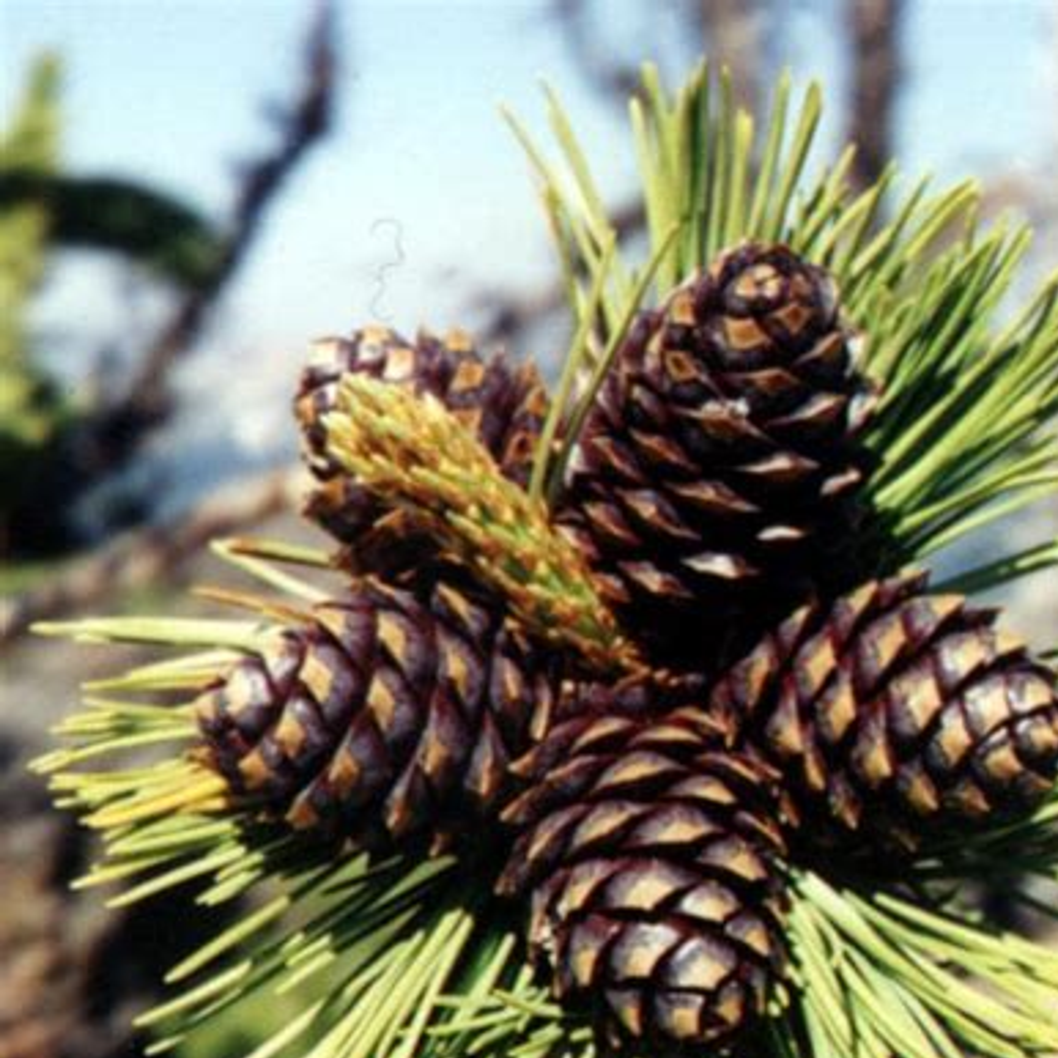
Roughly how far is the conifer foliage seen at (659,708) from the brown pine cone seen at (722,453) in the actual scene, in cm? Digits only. 4.4
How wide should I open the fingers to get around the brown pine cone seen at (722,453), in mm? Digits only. 42
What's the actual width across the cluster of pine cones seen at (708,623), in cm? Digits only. 12.3
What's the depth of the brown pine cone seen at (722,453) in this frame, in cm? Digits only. 40.5
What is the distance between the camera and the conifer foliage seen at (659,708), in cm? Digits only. 42.3
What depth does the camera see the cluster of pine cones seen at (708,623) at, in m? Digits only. 0.430
